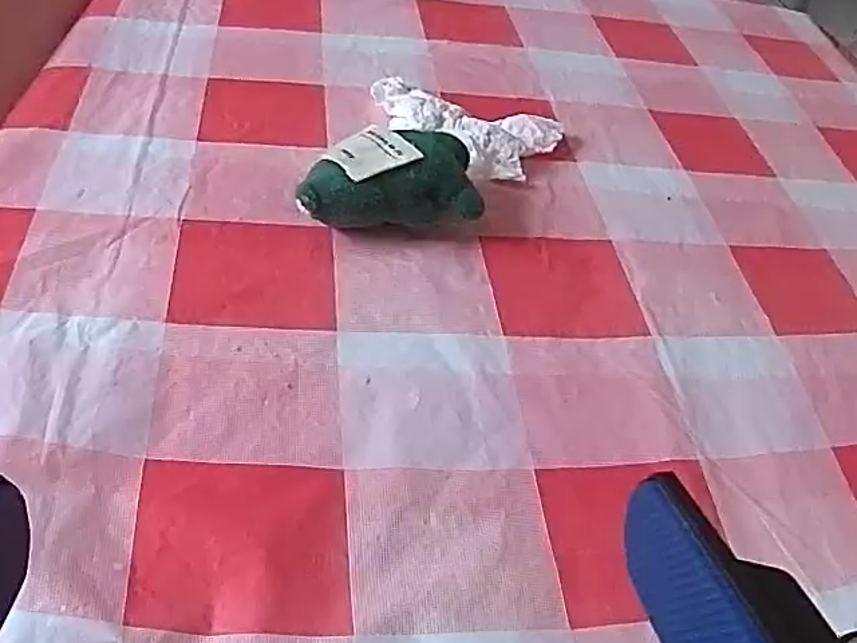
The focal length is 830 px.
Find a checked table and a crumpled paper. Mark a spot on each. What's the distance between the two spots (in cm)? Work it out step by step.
Checked table: at (462, 352), depth ≈ 26.9 cm
Crumpled paper: at (468, 125), depth ≈ 35.1 cm
Offset in the image plane ≈ 9.1 cm
Depth offset = 35.1 − 26.9 = 8.2 cm
Distance = √(offset in the image plane² + depth offset²) = √(9.1² + 8.2²) = 12.2 cm
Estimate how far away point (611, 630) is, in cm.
19.4
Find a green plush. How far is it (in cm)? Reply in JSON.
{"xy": [394, 186], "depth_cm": 30.1}
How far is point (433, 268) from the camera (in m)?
0.301
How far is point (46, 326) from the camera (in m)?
0.261
